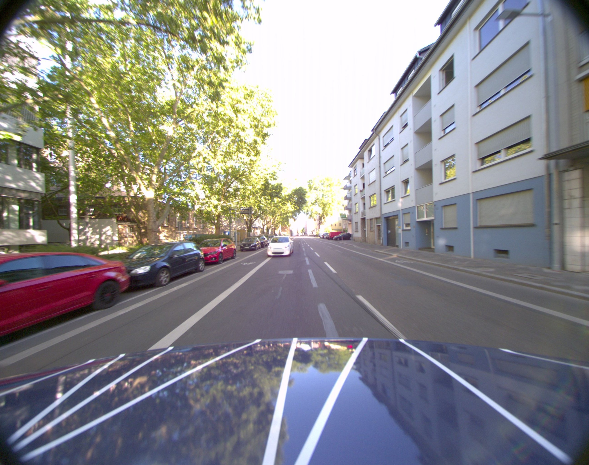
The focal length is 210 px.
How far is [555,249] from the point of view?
22.3 feet

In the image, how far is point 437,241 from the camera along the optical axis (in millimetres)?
13149

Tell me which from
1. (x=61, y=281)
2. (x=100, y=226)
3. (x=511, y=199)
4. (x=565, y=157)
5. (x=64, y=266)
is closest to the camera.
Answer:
(x=61, y=281)

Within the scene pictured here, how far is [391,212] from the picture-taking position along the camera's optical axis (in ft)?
64.8

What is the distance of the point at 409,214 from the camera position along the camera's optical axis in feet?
55.0

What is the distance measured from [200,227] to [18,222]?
33749 millimetres

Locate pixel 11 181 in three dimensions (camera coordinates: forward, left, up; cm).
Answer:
(1546, 2122, 397)

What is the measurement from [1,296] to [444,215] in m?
16.7

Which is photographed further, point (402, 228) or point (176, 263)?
point (402, 228)

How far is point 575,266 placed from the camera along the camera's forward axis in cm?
656

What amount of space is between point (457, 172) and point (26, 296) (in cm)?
1609

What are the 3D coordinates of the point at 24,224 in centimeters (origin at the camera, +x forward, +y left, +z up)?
(1630, 2136, 80)

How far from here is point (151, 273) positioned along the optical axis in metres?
6.42

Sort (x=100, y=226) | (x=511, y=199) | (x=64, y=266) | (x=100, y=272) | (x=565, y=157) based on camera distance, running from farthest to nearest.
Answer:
(x=100, y=226)
(x=511, y=199)
(x=565, y=157)
(x=100, y=272)
(x=64, y=266)

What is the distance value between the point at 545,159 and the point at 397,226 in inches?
488

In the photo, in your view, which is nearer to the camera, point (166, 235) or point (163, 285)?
point (163, 285)

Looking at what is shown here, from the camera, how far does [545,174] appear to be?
24.0ft

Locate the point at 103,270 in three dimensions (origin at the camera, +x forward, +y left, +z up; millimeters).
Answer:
(4985, 4623, -847)

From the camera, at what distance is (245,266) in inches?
449

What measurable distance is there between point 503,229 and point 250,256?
1522 cm

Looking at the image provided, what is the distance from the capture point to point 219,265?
11.9 m

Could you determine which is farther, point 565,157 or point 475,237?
point 475,237

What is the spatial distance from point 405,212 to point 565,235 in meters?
10.5
